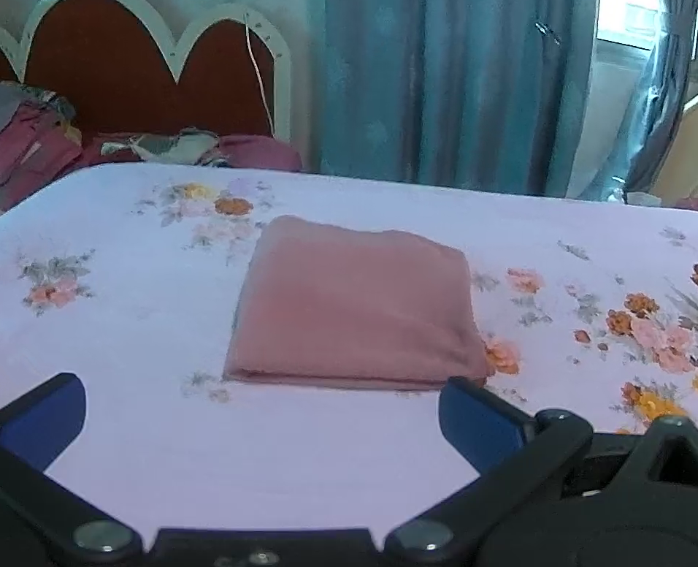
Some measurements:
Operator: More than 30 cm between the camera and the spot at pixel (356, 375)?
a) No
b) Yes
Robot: b) Yes
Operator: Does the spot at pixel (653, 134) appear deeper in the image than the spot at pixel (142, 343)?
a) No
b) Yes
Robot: b) Yes
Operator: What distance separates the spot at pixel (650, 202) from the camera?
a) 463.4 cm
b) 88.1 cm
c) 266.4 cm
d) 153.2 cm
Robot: d) 153.2 cm
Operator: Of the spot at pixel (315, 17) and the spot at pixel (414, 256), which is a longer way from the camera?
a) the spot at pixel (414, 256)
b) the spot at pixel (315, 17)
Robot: b) the spot at pixel (315, 17)
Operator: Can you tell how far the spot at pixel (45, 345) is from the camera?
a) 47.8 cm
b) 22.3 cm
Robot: a) 47.8 cm
